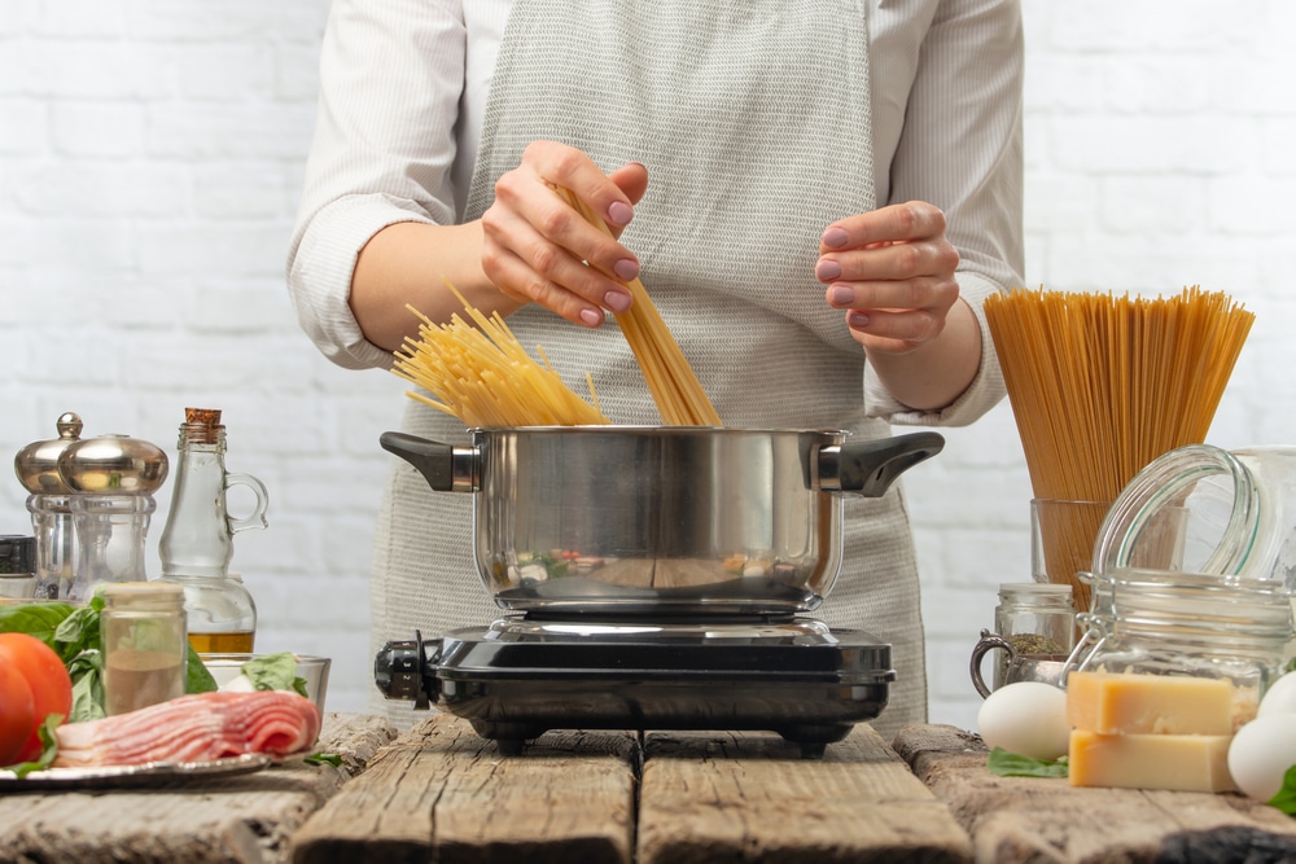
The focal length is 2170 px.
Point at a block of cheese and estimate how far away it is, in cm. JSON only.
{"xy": [1150, 761], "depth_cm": 109.2}
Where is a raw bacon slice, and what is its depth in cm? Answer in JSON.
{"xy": [195, 729], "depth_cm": 111.2}
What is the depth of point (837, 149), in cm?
171.0
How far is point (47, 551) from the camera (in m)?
1.428
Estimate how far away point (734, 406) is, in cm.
170.9
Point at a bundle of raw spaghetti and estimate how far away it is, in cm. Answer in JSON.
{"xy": [1107, 397], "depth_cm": 138.2}
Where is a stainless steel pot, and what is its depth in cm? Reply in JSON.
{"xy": [660, 512], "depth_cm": 120.0}
